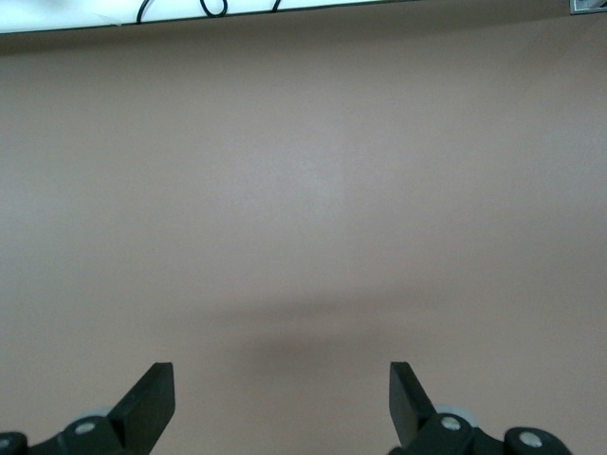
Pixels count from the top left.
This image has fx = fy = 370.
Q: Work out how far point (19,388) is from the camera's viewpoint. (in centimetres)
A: 60.2 cm.
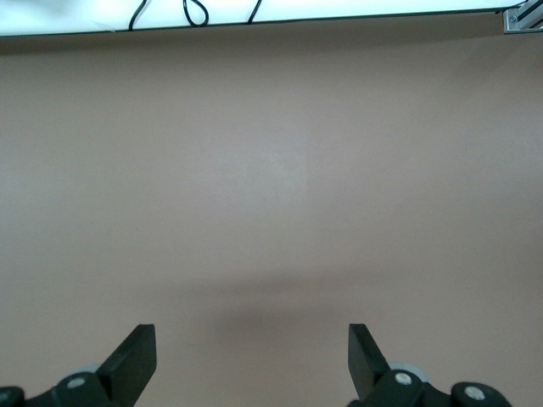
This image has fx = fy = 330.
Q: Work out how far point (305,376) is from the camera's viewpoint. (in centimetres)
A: 59.5 cm.
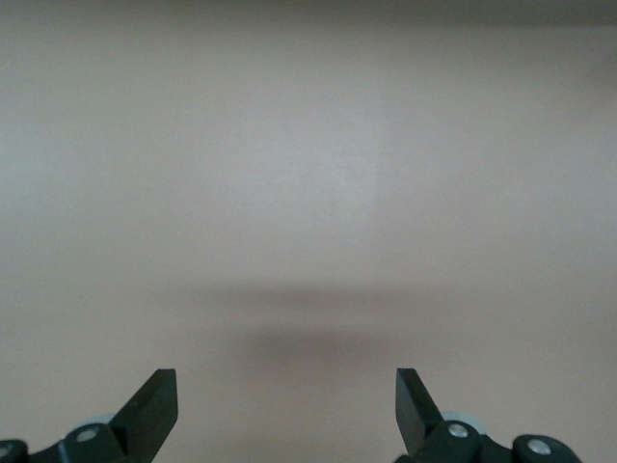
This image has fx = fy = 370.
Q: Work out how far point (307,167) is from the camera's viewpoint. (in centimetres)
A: 50.4 cm.
